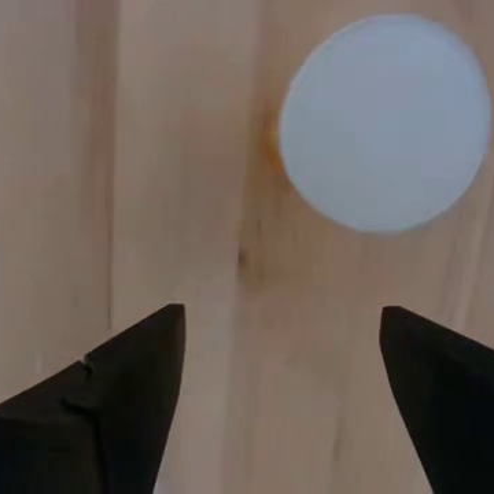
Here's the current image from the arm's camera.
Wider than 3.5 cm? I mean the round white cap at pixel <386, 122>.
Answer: yes
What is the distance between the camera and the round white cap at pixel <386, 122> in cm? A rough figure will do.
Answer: 10 cm
